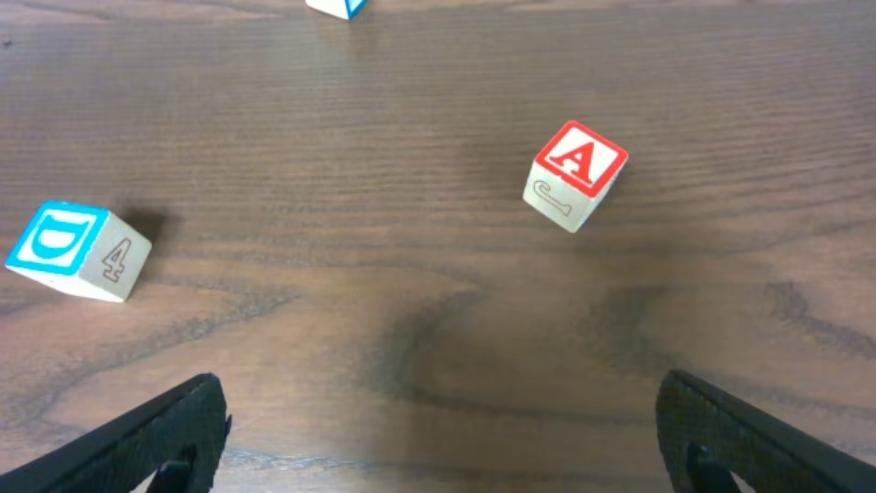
Operator: how far do the fingers have to go forward to get to the block at column 578, row 174
Robot: approximately 4.0 in
Operator: Please say whether the block at column 578, row 174 lies to the right of the robot's hand. (Y/N)
Robot: Y
